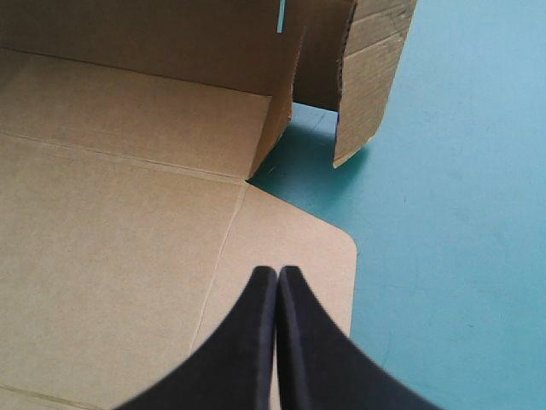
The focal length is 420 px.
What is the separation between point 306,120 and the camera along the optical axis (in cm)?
39.8

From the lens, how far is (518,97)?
0.438 meters

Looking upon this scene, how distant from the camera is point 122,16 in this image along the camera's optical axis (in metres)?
0.354

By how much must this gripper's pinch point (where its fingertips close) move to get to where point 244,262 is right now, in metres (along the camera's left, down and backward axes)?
(0.022, 0.024, -0.185)

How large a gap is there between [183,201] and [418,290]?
0.618ft

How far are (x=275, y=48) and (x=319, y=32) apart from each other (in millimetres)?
44

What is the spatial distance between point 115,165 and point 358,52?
21.4 centimetres

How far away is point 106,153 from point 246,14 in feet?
0.532

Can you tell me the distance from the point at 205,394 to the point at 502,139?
41.3 centimetres

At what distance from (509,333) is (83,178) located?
0.335m

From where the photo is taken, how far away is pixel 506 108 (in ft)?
1.403

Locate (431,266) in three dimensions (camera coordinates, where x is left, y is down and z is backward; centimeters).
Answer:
(-11.8, 6.1, -31.4)

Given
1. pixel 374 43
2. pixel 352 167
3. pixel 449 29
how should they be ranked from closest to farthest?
1. pixel 374 43
2. pixel 352 167
3. pixel 449 29

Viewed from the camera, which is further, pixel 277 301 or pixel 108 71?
pixel 108 71

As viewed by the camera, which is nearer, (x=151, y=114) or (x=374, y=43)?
(x=374, y=43)

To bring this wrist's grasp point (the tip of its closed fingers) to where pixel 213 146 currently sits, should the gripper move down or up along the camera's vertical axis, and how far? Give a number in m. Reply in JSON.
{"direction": "up", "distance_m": 0.066}

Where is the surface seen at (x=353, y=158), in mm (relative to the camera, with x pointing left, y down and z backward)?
(-72, -24, -373)

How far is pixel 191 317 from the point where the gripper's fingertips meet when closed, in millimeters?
178

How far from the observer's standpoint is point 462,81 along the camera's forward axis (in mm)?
448

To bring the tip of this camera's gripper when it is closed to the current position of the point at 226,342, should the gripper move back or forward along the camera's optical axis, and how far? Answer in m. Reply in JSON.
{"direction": "back", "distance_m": 0.043}

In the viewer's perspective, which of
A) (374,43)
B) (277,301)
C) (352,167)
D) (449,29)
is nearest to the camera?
(277,301)

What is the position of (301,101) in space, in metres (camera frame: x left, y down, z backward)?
(-0.027, -0.078, -0.391)

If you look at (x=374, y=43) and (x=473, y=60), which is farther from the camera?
(x=473, y=60)

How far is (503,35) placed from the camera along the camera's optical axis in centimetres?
50.6

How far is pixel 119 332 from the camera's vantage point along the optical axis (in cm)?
27.3

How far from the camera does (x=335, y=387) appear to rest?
6.5 cm

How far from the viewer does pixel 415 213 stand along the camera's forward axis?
34.2 centimetres
